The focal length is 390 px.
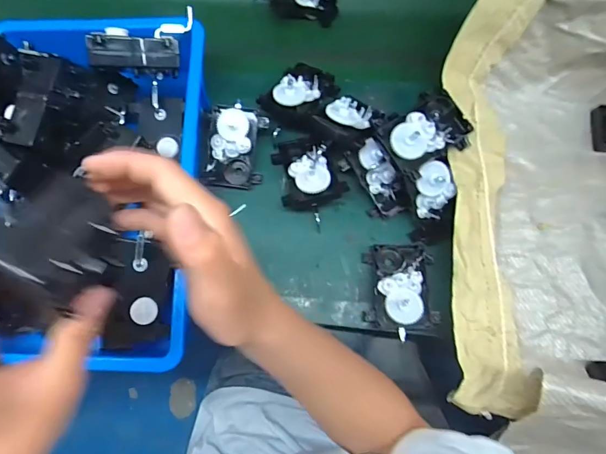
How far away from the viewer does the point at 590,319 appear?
0.51 m

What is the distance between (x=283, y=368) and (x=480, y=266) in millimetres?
260

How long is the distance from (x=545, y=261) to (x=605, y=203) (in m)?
0.11

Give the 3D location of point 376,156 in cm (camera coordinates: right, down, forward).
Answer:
(8.6, -8.4, 48.2)

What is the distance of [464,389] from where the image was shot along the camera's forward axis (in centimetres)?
41.4

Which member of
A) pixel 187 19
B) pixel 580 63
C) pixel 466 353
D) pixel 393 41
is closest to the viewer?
pixel 466 353

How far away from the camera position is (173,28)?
46.3 cm

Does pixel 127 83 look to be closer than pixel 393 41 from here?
Yes

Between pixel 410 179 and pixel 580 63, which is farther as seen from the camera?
pixel 580 63

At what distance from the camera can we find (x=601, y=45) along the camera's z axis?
1.673ft

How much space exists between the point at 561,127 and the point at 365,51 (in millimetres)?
420

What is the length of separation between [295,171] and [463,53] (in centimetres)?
25.6

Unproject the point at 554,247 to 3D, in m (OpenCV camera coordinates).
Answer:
(0.315, 0.026, 0.528)

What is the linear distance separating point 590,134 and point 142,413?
1.22m

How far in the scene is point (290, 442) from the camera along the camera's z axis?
19.46 inches

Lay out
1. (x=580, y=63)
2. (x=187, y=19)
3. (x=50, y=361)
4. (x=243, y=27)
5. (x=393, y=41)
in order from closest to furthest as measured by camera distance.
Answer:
(x=50, y=361) < (x=187, y=19) < (x=580, y=63) < (x=243, y=27) < (x=393, y=41)

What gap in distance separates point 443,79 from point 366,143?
5.41 inches

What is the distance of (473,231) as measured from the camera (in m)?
0.47

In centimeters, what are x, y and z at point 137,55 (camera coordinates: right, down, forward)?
(-19.1, -19.8, 43.5)

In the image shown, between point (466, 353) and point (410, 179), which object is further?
point (410, 179)

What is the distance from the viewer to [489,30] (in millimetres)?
496

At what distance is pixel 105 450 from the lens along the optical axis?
109.4 cm

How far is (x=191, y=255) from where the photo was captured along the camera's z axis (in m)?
0.19
